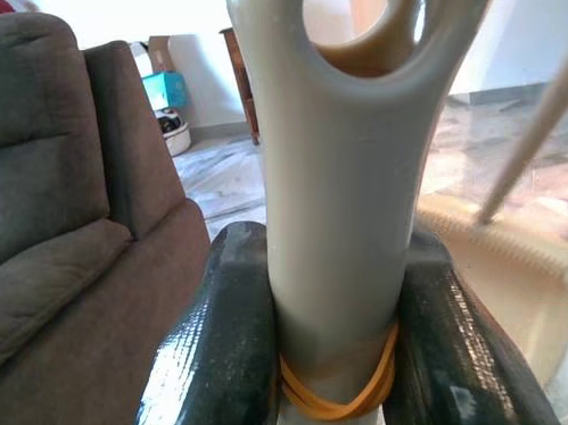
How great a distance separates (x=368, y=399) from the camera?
0.067 metres

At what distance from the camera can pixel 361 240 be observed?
60mm

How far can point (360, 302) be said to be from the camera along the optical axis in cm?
6.4

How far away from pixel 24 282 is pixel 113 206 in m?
0.218

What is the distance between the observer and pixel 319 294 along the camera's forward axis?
63mm

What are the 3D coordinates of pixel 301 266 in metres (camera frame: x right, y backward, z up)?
(0.002, -0.062, -0.007)

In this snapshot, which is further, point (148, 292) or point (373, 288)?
point (148, 292)

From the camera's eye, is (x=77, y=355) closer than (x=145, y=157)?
Yes

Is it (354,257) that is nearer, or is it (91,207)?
(354,257)

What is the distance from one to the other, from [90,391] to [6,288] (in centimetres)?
23.2

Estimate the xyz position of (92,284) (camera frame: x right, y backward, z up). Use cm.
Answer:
(-34.5, -84.1, -13.0)

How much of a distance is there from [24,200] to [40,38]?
0.292 m

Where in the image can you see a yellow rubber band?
(340, 409)

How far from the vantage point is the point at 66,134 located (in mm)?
843

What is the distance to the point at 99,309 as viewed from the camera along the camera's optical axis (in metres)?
0.842

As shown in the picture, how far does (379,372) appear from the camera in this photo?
6.7cm

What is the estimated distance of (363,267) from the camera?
6.1 cm
